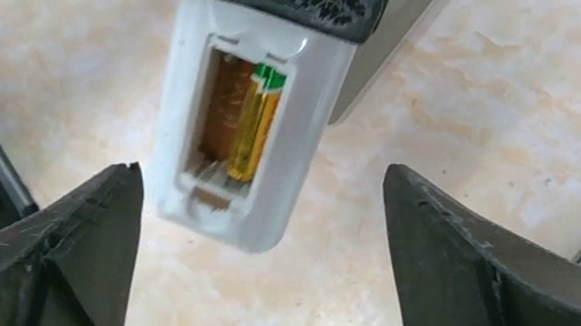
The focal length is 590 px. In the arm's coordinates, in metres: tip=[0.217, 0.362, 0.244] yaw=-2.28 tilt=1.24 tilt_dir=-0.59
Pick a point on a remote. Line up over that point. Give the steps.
Remote: pixel (312, 92)
Where the gripper would land: (286, 192)
Offset right in the image ≈ 0.014 m
Offset up in the image ≈ 0.022 m
Image right, in the arm's axes = (cos(yaw), sin(yaw)) = (cos(-2.28), sin(-2.28)) = (-0.651, -0.759)
Image up, in the arm's axes = (-sin(yaw), cos(yaw)) = (0.759, -0.651)
Move = offset right × image right + offset up × image up = 0.014 × (-0.651, -0.759) + 0.022 × (0.759, -0.651) = (0.008, -0.025) m
Target = tip + move = (0.217, 0.362) + (0.008, -0.025) = (0.225, 0.337) m
Length of the move = √(0.008² + (-0.025)²) = 0.026 m
Lined up already (within 0.02 m)? 0.026 ≥ 0.02, so no
